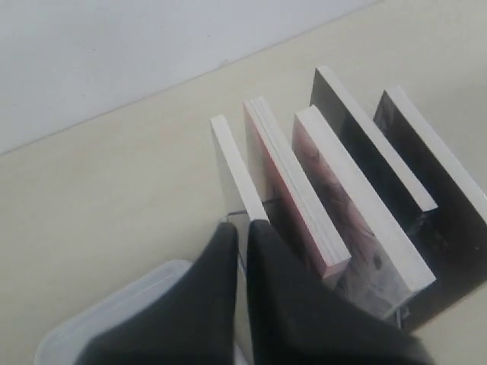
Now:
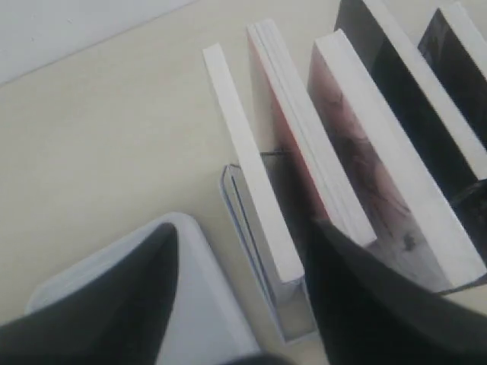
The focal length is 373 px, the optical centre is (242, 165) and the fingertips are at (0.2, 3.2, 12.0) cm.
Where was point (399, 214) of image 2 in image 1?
[367, 239]
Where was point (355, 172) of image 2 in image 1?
[333, 211]
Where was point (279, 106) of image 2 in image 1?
[271, 159]
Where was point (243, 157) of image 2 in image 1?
[246, 199]
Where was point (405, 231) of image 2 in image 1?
[374, 252]
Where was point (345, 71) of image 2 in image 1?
[319, 134]
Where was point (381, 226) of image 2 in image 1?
[357, 253]
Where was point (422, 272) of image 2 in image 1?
[388, 285]
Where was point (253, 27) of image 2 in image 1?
[248, 102]
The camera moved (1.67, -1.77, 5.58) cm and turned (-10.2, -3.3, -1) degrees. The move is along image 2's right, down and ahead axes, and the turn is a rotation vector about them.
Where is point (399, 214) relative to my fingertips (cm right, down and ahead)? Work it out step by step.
In image 1: (367, 239)
Lens distortion: small
Corrected for the turn = (367, 239) rotated by (10.2, 3.3, 1) degrees = (388, 175)
Parallax in y = 175 - 214 = -39 px
Pixels from centre = 175 - 165 = 10 px
Depth = (focal length * move down - pixels from centre * move ahead) / parallax = (373 * (-1.77) - 10 * 5.58) / (-39) = (-660.21 - 55.8) / (-39) = -716.01 / (-39) = 18.4 cm
Right of the camera = (x - centre x) * depth / focal length = (399 - 242) * 18.4 / 373 = 7.7 cm
Down from the camera = (y - centre y) * depth / focal length = (214 - 165) * 18.4 / 373 = 2.4 cm
From the fingertips = (right, down, depth) - fingertips = (7.7, 2.4, 18.4) - (0.2, 3.2, 12.0) = (7.5, -0.8, 6.4) cm
Would closing now pinch that exact spot? no
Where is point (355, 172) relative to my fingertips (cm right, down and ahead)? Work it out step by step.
In image 1: (333, 211)
Lens distortion: small
Corrected for the turn = (333, 211) rotated by (10.2, 3.3, 1) degrees = (355, 146)
Parallax in y = 146 - 172 = -26 px
Pixels from centre = 146 - 165 = -19 px
Depth = (focal length * move down - pixels from centre * move ahead) / parallax = (373 * (-1.77) - (-19) * 5.58) / (-26) = (-660.21 - (-106.02)) / (-26) = -554.19 / (-26) = 21.3 cm
Right of the camera = (x - centre x) * depth / focal length = (355 - 242) * 21.3 / 373 = 6.5 cm
Down from the camera = (y - centre y) * depth / focal length = (172 - 165) * 21.3 / 373 = 0.4 cm
From the fingertips = (right, down, depth) - fingertips = (6.5, 0.4, 21.3) - (0.2, 3.2, 12.0) = (6.3, -2.8, 9.3) cm
Would closing now pinch that exact spot? no
